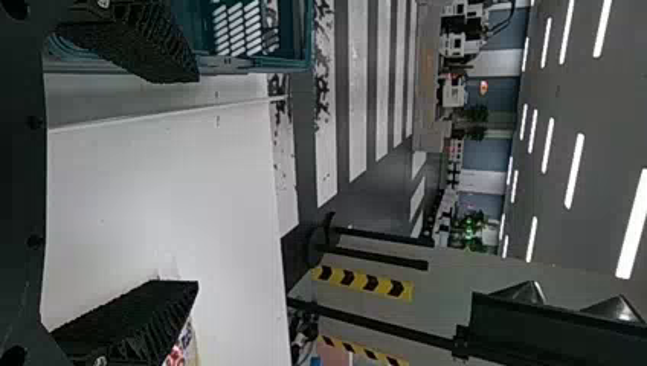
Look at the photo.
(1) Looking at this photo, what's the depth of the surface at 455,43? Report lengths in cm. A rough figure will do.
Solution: 808 cm
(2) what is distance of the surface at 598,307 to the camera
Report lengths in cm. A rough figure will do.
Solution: 147 cm
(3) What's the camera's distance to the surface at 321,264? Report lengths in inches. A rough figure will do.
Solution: 108 in
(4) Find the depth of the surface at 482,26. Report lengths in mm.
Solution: 8462 mm
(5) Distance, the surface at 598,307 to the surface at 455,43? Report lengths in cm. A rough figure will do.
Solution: 796 cm
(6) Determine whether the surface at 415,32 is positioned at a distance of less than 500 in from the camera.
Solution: yes
